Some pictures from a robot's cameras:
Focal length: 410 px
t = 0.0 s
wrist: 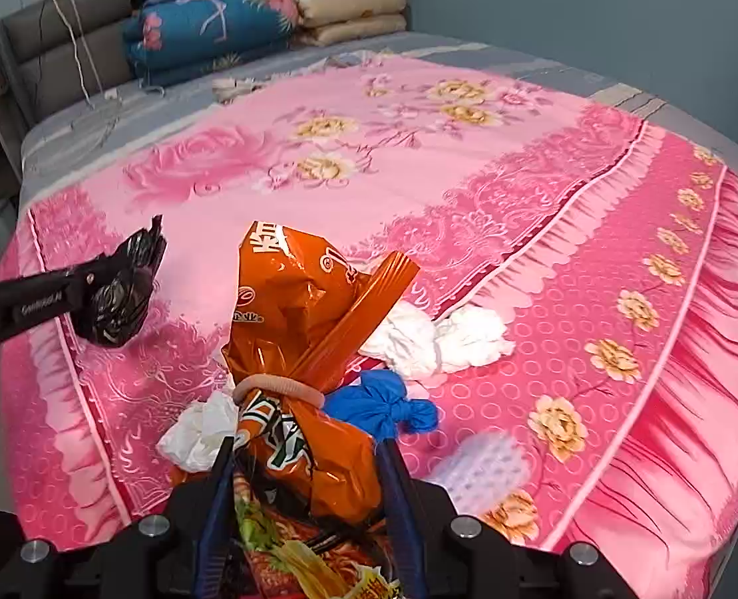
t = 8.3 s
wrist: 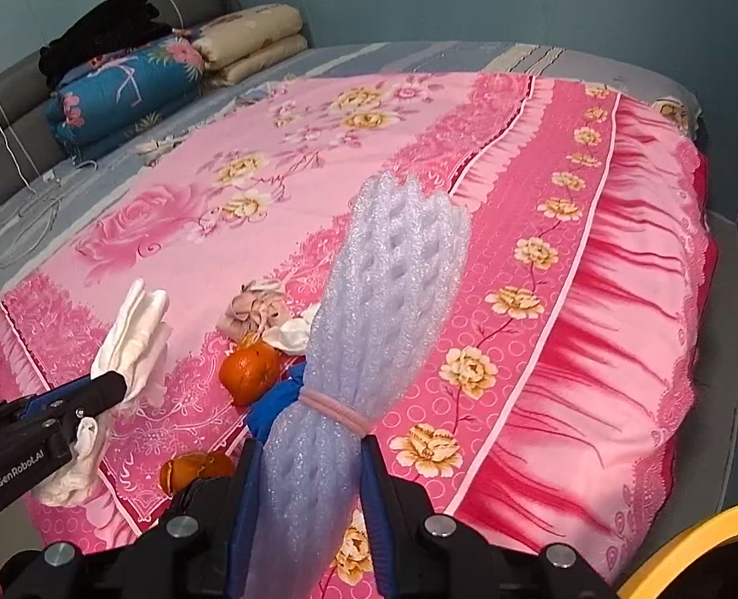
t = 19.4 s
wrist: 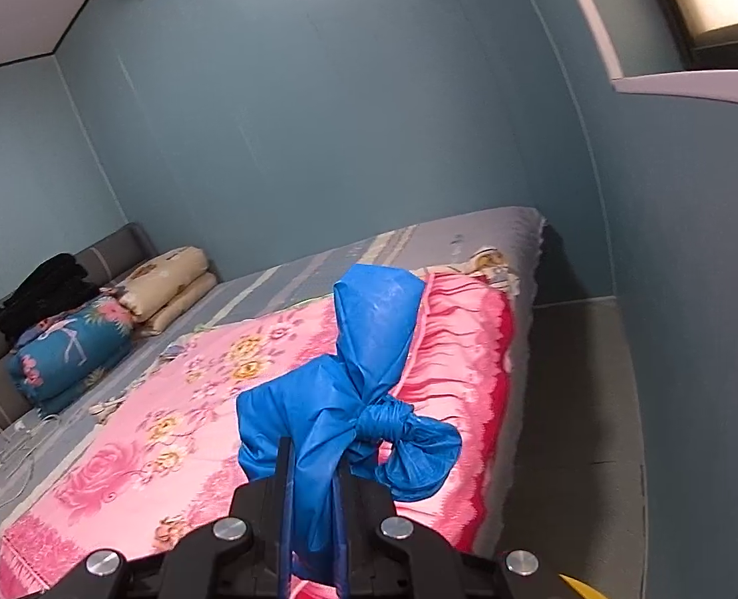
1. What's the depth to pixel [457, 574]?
about 0.061 m
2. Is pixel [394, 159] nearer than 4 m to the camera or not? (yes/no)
yes
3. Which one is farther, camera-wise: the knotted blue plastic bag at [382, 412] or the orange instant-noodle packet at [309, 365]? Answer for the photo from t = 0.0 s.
the knotted blue plastic bag
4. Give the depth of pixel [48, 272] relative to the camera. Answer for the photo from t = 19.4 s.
about 1.487 m
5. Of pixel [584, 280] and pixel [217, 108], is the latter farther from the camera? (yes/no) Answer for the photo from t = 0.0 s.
yes
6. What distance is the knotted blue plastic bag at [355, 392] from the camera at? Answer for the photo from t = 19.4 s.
about 0.125 m
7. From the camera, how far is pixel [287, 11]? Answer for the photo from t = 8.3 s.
about 1.644 m
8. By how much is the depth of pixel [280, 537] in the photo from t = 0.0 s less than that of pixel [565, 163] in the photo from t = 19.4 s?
1.282 m
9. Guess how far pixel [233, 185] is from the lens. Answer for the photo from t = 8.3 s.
about 0.696 m
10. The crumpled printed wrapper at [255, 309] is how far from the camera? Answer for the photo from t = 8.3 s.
about 0.376 m
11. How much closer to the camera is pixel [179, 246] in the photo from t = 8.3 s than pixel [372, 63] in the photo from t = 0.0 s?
0.434 m
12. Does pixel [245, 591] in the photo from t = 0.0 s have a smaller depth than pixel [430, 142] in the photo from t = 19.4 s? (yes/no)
yes
